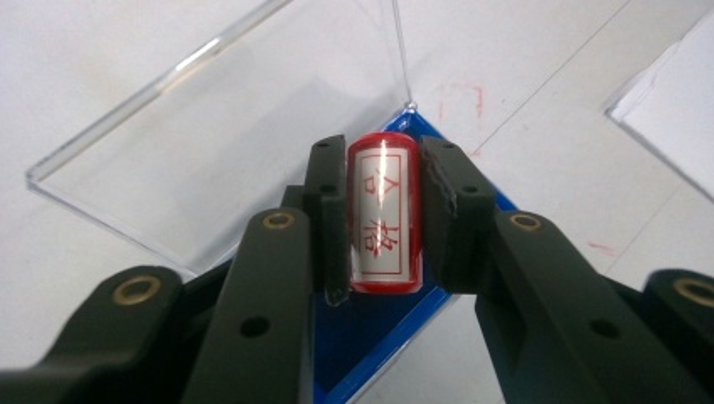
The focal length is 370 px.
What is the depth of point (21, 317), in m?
0.176
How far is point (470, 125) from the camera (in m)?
0.207
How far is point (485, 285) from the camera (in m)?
0.084
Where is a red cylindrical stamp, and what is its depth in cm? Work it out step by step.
Pixel: (383, 155)
Endpoints: (382, 133), (386, 291)
Apparent size = √((386 − 382)² + (291 − 133)²) = 158 px
Actual size ≈ 4.5 cm
Depth = focal length × actual size / apparent size = 370 × 4.5 / 158 = 10.5 cm
